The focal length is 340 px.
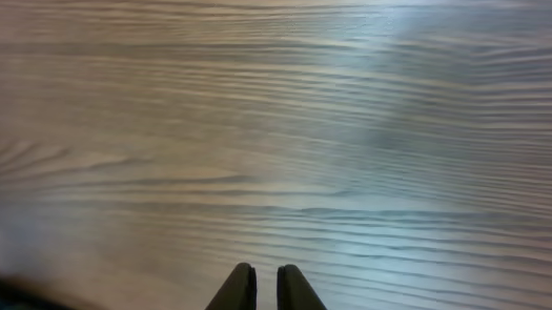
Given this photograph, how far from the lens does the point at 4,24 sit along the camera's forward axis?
28.7 cm

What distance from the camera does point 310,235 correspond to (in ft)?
0.805

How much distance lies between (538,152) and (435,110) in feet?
0.181

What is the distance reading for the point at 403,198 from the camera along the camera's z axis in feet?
0.701

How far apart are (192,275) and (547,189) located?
0.865 feet

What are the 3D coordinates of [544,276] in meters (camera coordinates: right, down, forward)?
(0.155, 0.070, 0.199)

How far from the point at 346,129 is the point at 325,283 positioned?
11.8cm

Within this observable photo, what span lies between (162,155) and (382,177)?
167 mm

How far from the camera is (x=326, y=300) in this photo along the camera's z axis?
0.258 m

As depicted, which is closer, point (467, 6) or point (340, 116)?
point (467, 6)

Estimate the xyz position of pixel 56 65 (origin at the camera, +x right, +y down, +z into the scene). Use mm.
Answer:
(-186, -76, 281)

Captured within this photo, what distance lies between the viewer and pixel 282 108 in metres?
0.223

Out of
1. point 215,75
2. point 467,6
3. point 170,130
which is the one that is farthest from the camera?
point 170,130

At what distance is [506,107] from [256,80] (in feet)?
0.466

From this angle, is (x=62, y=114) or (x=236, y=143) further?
(x=62, y=114)

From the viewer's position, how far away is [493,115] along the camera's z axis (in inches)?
7.21

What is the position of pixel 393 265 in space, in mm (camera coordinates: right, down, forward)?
(79, 74, 230)

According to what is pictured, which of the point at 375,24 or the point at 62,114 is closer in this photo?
the point at 375,24

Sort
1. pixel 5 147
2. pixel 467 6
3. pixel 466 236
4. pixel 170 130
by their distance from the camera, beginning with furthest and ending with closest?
pixel 5 147
pixel 170 130
pixel 466 236
pixel 467 6

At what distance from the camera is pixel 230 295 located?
0.071 metres

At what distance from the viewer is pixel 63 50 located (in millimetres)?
273

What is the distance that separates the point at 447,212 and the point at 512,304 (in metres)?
0.070

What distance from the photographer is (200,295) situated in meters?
0.306
